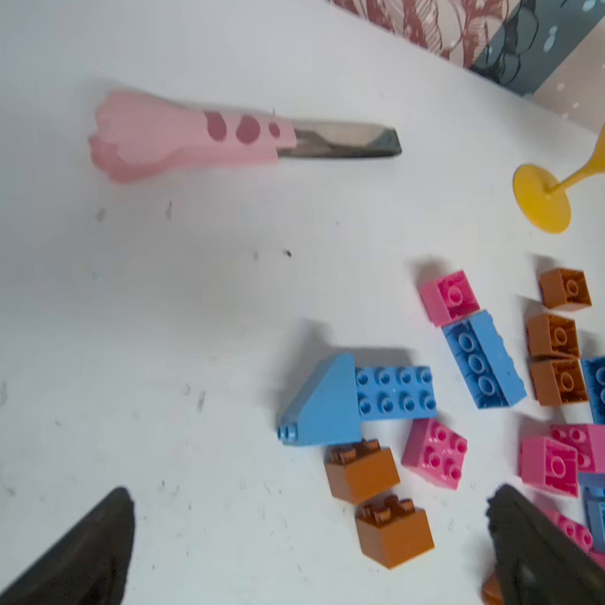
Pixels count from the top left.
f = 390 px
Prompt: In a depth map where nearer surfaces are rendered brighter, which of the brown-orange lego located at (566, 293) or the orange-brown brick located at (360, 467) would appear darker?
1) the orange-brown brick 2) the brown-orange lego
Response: 2

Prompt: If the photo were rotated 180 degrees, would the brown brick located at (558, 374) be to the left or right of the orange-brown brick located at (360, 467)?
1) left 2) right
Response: 1

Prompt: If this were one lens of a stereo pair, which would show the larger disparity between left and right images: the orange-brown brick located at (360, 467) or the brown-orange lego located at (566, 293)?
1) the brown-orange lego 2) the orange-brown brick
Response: 2

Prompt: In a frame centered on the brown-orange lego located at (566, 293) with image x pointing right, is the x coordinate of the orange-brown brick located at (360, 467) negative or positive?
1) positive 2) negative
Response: 2

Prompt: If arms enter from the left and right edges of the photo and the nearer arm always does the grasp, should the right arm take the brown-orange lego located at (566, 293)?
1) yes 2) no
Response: 1

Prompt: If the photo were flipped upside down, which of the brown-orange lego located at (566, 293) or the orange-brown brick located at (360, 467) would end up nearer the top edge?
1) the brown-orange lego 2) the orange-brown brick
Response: 2

